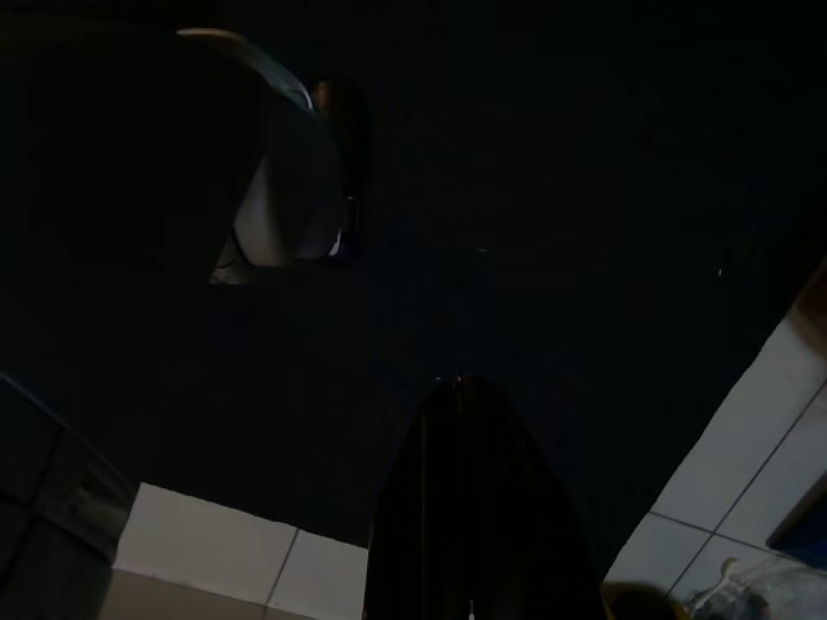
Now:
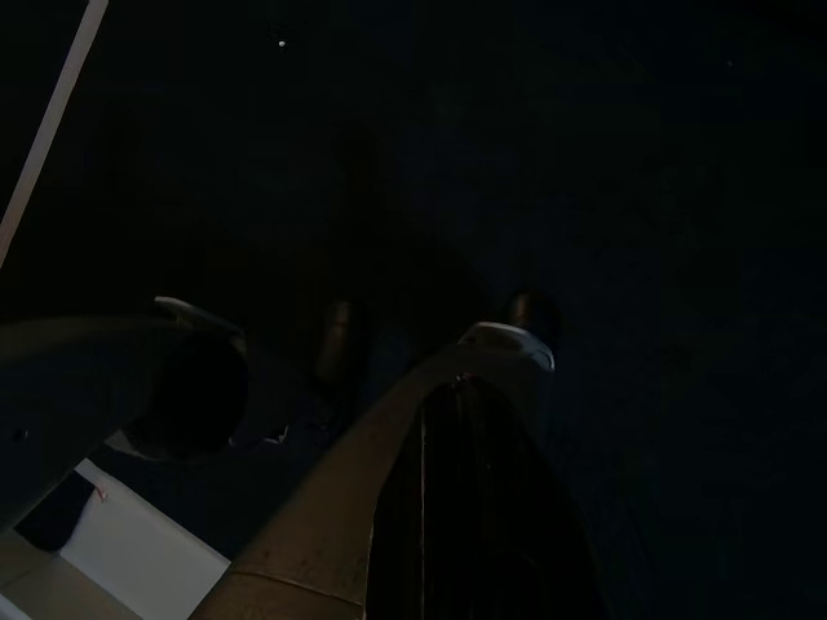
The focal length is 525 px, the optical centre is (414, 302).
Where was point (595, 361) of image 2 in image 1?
[394, 141]
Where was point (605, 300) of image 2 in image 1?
[395, 70]
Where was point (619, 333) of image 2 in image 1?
[415, 107]
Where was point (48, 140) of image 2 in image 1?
out of view
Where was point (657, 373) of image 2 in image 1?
[457, 146]
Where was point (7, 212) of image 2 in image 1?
out of view
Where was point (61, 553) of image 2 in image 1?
out of view
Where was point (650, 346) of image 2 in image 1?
[448, 117]
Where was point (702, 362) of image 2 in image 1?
[499, 127]
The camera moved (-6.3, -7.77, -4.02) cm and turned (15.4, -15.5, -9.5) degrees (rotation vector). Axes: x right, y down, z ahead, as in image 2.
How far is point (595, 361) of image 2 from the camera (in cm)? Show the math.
In image 1: (394, 141)
Lens distortion: small
Corrected for the turn = (394, 141) rotated by (-15.4, 15.5, 9.5) degrees = (551, 295)
Parallax in y = 295 - 361 = -66 px
Pixels from centre = 295 - 302 = -7 px
Depth = (focal length * move down - pixels from centre * move ahead) / parallax = (525 * (-7.77) - (-7) * (-4.02)) / (-66) = (-4079.25 - 28.14) / (-66) = -4107.39 / (-66) = 62.2 cm
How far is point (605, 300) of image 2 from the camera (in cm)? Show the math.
In image 1: (395, 70)
Lens distortion: small
Corrected for the turn = (395, 70) rotated by (-15.4, 15.5, 9.5) degrees = (562, 231)
Parallax in y = 231 - 300 = -69 px
Pixels from centre = 231 - 302 = -71 px
Depth = (focal length * move down - pixels from centre * move ahead) / parallax = (525 * (-7.77) - (-71) * (-4.02)) / (-69) = (-4079.25 - 285.42) / (-69) = -4364.67 / (-69) = 63.3 cm
